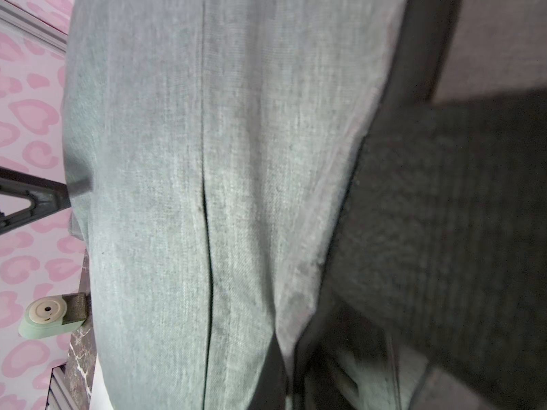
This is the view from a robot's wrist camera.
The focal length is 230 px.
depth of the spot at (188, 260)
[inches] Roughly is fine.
About 4 inches
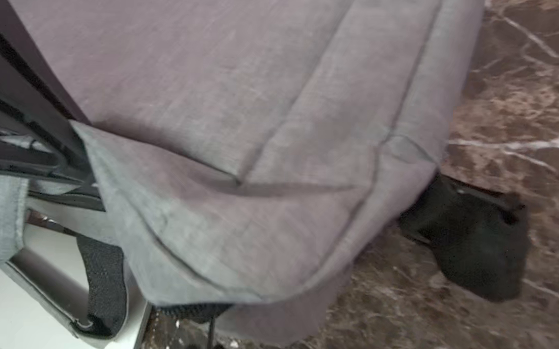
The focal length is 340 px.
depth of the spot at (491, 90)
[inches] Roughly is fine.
About 10 inches
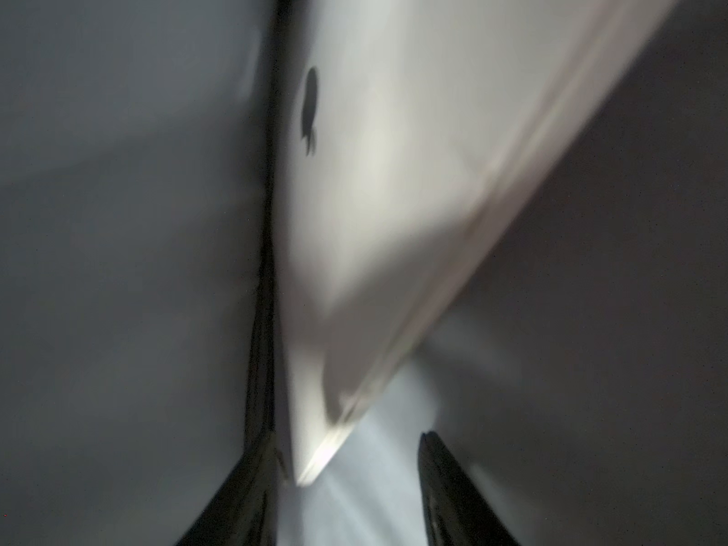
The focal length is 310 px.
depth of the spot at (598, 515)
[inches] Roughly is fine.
About 3 inches
